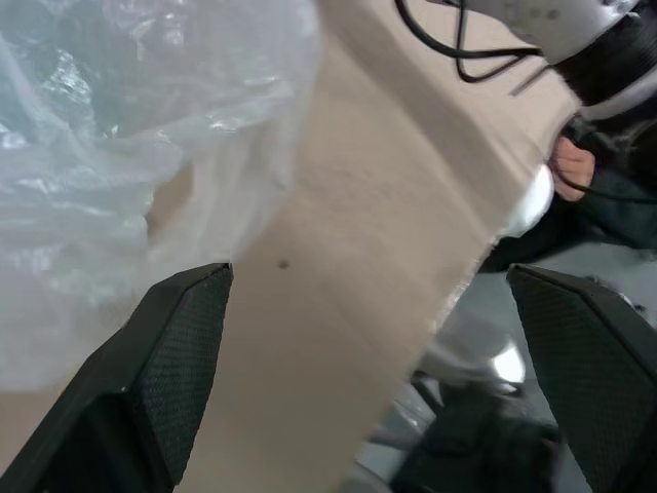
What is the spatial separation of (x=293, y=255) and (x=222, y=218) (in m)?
0.035

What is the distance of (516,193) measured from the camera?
308 mm

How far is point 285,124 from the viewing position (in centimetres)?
19.9

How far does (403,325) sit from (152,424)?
0.154 meters

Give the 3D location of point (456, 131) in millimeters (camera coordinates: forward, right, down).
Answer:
(289, 92, -84)

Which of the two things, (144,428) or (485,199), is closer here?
(144,428)

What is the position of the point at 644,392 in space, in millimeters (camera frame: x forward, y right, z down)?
(60, 47, 22)

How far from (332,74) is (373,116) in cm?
3.4

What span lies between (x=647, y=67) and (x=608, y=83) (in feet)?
0.065

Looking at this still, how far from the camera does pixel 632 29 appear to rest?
0.231 metres

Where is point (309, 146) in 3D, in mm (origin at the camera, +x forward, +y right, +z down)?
(205, -9, -52)

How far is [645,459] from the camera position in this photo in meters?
0.060

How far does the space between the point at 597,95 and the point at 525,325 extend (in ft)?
0.782

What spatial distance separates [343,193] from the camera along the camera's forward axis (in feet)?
0.684

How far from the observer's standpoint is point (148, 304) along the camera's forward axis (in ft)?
0.238

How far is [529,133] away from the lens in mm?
356

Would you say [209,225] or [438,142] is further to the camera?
[438,142]

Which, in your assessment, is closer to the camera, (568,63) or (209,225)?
(209,225)

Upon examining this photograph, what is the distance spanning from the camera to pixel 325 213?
19.7cm

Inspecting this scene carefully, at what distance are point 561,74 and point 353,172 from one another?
0.560 feet

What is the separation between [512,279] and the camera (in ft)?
0.337

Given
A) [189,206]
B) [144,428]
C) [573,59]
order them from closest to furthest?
[144,428], [189,206], [573,59]

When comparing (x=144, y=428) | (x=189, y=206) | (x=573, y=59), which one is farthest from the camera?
(x=573, y=59)
